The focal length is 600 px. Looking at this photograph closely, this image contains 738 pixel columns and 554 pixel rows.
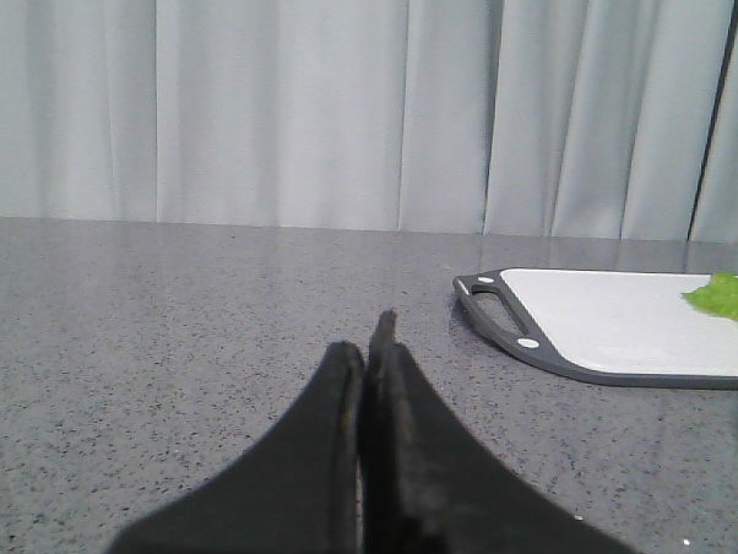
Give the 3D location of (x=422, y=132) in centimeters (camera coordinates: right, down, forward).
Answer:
(6.8, -18.3, 75.3)

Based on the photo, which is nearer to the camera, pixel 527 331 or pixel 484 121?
pixel 527 331

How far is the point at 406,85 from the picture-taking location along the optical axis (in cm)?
73.5

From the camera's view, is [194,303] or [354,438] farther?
[194,303]

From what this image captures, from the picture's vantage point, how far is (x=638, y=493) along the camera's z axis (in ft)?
0.953

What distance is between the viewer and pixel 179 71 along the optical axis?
72.9 cm

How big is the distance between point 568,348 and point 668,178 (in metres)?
0.469

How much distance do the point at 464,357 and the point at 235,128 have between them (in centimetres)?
47.1

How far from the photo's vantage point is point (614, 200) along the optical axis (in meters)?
0.803

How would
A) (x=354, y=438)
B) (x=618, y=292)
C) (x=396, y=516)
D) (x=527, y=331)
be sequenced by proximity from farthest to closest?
(x=618, y=292) → (x=527, y=331) → (x=354, y=438) → (x=396, y=516)

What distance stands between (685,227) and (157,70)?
0.712m

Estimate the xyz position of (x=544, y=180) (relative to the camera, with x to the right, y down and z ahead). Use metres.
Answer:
(0.230, -0.126, 0.782)

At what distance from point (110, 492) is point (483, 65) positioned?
0.635m

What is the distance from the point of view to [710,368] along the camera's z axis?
0.409 meters

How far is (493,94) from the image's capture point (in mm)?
748

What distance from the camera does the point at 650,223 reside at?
2.646ft

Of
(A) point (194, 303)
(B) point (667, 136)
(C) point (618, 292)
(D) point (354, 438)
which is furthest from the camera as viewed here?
(B) point (667, 136)

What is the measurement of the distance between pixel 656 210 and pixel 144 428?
0.710 meters

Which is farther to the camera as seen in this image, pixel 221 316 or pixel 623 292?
pixel 623 292

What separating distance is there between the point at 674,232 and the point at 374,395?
2.674 feet

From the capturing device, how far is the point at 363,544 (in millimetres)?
100

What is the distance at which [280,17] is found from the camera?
715mm

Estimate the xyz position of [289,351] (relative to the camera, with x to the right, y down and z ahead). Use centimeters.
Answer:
(-5.6, 5.2, 42.7)
